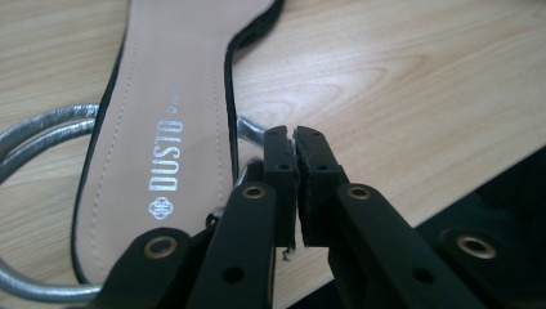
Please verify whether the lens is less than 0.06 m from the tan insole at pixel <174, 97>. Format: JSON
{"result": false}

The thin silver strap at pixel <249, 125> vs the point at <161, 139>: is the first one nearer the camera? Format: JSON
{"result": false}

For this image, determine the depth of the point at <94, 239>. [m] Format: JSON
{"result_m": 0.11}

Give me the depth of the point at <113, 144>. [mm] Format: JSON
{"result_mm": 113}

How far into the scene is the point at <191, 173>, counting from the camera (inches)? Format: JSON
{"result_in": 5}

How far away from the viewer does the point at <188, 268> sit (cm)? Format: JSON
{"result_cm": 6}

